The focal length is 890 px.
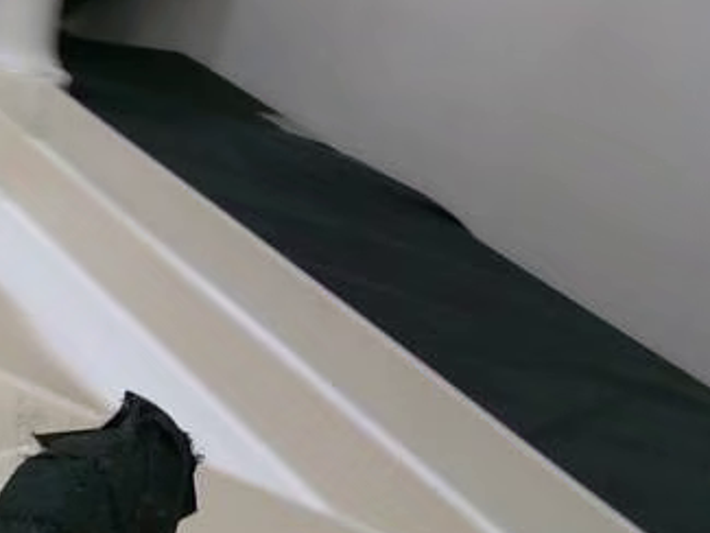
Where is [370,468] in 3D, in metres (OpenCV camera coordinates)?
(0.005, 0.064, 0.273)

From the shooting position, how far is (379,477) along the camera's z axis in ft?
0.89

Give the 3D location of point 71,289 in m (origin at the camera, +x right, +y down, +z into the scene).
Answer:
(-0.106, 0.010, 0.341)

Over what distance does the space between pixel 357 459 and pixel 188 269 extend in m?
0.12

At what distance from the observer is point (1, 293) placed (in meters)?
0.30

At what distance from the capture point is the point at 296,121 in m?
0.81

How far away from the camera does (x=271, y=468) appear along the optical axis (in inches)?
11.05

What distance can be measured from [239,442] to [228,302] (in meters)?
0.07

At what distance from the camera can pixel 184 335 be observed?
0.33m

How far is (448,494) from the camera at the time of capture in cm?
27.1

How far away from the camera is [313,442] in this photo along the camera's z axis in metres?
0.28

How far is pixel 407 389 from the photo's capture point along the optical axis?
305 millimetres

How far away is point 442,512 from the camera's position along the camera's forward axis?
25.9cm

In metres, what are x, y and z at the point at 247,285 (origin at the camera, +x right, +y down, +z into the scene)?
(-0.042, 0.008, 0.352)
